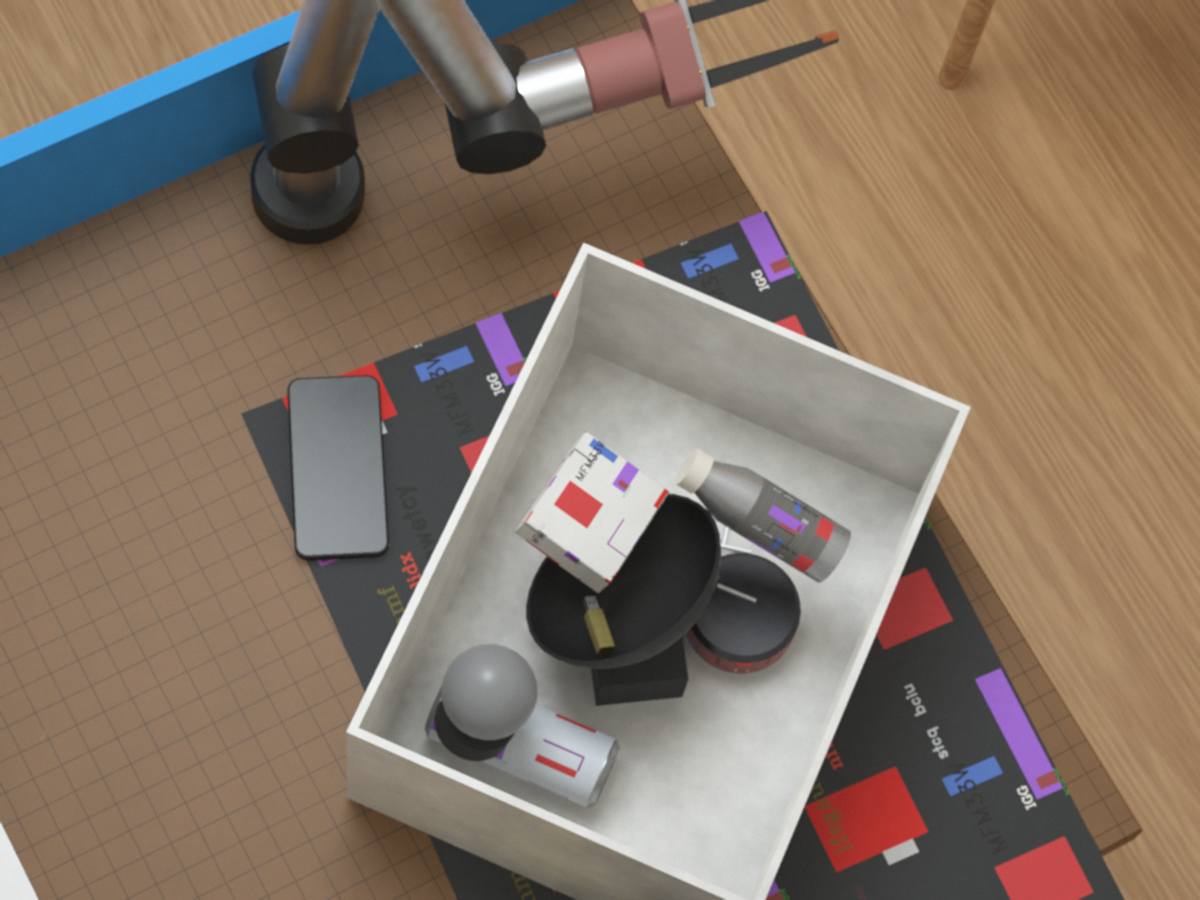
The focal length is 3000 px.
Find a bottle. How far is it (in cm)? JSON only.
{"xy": [766, 515], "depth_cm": 211.4}
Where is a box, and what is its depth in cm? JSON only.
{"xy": [592, 512], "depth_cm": 212.4}
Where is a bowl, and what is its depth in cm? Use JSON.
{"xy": [636, 593], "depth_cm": 216.9}
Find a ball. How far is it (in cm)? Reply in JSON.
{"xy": [489, 691], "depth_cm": 205.3}
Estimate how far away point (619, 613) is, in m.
2.163
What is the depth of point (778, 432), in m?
2.290
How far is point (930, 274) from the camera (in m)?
3.170
